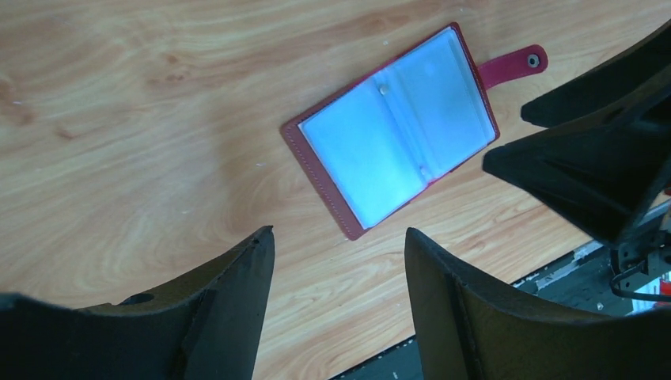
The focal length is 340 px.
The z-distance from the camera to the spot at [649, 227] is 377 mm.
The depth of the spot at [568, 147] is 161 mm.
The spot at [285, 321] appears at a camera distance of 275 mm.
